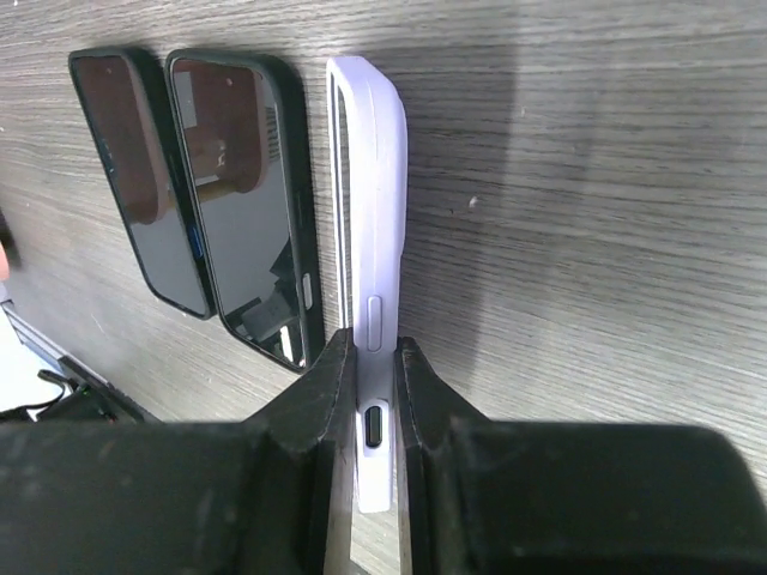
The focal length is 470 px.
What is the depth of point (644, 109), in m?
0.114
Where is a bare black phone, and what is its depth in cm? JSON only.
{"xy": [118, 80], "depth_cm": 22.6}
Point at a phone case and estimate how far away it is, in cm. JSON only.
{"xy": [148, 68], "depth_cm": 21.5}
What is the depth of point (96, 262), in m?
0.388
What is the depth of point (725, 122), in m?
0.106
